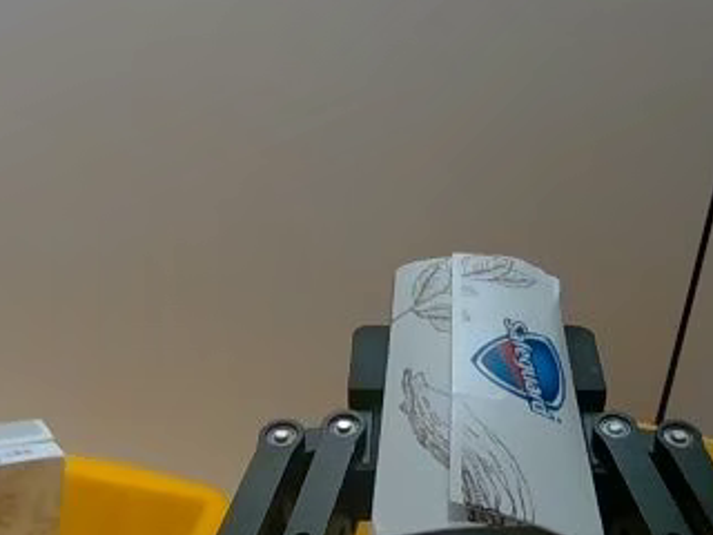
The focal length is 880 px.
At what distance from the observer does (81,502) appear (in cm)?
41.5

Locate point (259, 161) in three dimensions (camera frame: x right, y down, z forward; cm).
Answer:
(-5.0, -5.6, 46.0)

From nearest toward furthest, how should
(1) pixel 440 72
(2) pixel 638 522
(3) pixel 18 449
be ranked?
(2) pixel 638 522 → (3) pixel 18 449 → (1) pixel 440 72

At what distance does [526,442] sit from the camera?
140 millimetres

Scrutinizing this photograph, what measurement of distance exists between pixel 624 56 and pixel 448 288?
317 millimetres

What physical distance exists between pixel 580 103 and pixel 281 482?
0.34m

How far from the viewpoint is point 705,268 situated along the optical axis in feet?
1.50

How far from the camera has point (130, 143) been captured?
1.518 ft

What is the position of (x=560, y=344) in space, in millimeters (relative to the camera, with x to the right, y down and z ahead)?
(36, 13, 152)

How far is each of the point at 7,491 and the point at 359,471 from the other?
0.815 ft

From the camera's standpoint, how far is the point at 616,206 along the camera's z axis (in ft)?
1.48

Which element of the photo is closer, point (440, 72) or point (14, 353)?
point (440, 72)

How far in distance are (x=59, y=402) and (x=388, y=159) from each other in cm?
23.0

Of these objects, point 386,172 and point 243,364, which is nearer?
point 386,172

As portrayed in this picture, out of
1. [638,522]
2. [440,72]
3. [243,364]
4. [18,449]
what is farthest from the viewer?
[243,364]

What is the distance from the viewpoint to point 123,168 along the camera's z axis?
1.531ft

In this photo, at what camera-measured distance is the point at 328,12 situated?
43.7cm

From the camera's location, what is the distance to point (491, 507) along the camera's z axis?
13.1 centimetres

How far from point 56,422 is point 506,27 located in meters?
0.33

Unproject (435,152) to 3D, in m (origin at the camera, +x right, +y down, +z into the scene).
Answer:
(0.041, -0.060, 0.452)

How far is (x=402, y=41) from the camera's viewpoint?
43.8 cm

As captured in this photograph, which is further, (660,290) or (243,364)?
(243,364)

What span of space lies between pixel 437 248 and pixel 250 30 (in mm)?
149
